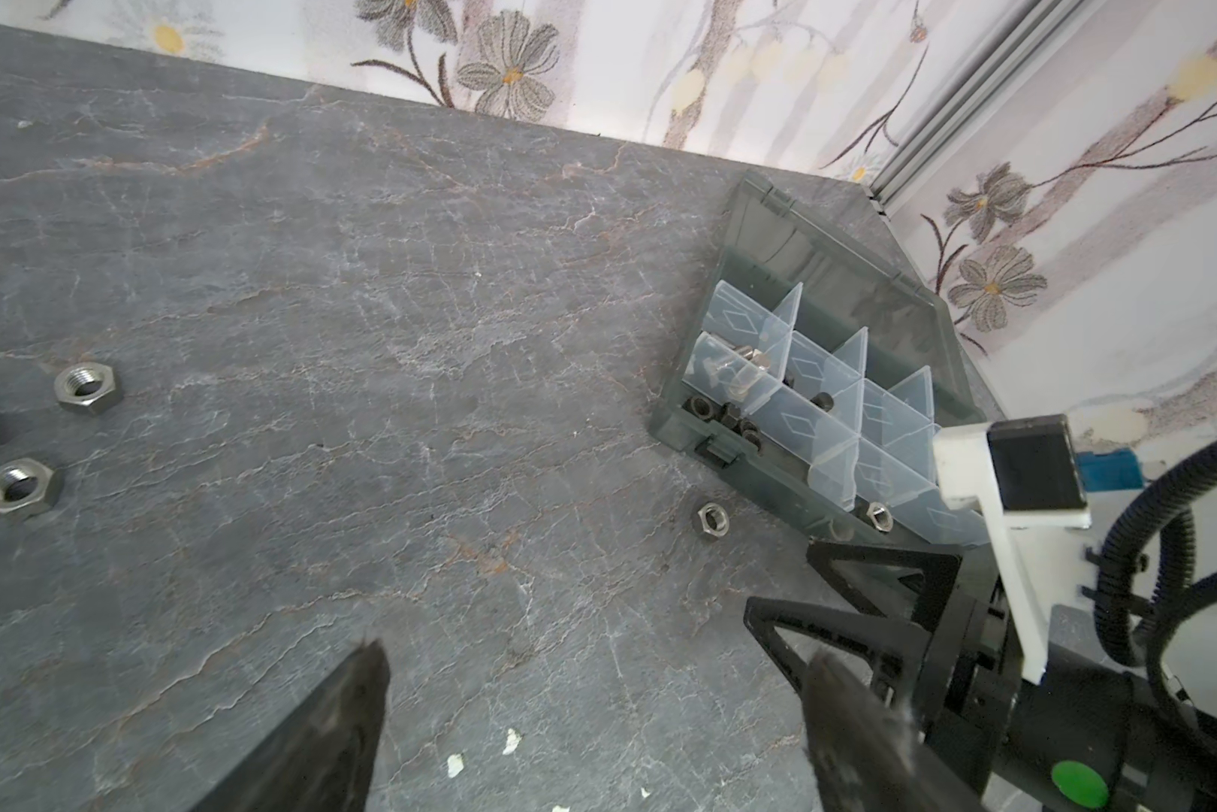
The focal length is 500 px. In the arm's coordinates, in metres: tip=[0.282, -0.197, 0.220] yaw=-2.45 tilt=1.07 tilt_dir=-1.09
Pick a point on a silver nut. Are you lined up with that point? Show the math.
Silver nut: at (85, 386)
Where the gripper would land, going straight down: (440, 711)
Error right in the picture ≈ -0.209 m
Error up in the picture ≈ 0.141 m
Picture right, in the arm's axes = (cos(yaw), sin(yaw)) = (cos(-2.45), sin(-2.45)) = (-0.770, -0.638)
Picture up, in the arm's axes = (-sin(yaw), cos(yaw)) = (0.638, -0.770)
Move = error right × picture right + error up × picture up = -0.209 × (-0.770, -0.638) + 0.141 × (0.638, -0.770) = (0.251, 0.025) m
Goal = tip + move = (0.282, -0.197) + (0.251, 0.025) = (0.533, -0.172) m
Length of the move = √(0.251² + 0.025²) = 0.252 m
Lined up (within 0.02 m)? 0.252 ≥ 0.02, so no
